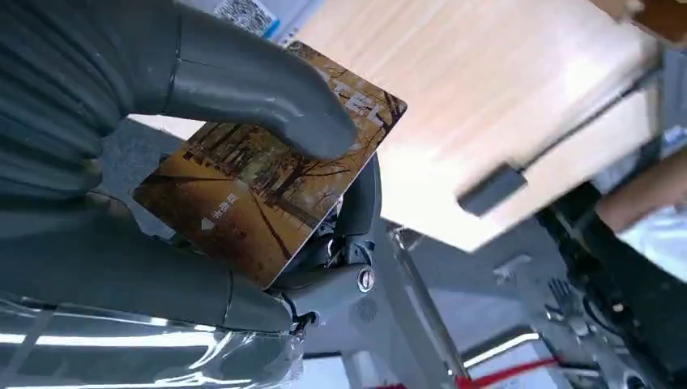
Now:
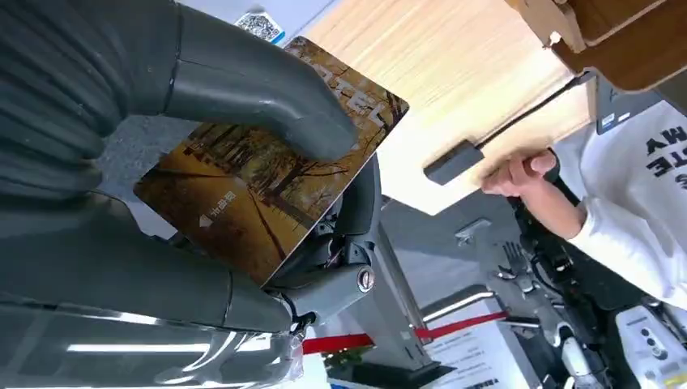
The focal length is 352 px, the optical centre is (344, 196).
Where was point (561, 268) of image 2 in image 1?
[618, 308]
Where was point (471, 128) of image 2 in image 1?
[511, 148]
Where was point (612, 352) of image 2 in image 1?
out of view
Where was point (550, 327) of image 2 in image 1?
[615, 377]
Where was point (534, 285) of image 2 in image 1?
[589, 327]
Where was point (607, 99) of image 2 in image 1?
[672, 107]
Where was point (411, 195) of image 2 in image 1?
[444, 230]
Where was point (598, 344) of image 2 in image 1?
out of view
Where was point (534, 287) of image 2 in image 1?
[589, 329]
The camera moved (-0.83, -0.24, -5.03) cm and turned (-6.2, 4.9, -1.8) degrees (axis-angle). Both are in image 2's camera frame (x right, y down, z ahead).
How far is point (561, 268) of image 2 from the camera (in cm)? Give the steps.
Match in image 1: (618, 308)
Lens distortion: small
With the camera's turn undone = (618, 308) rotated by (6.2, -4.9, 1.8) degrees = (563, 269)
Shift in x = 563 − 561 = 2 px, too small to triangulate
Depth ≈ 183.6 cm
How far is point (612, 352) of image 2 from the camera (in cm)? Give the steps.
Match in image 1: out of view, so can't triangulate
Depth ≈ 158.5 cm
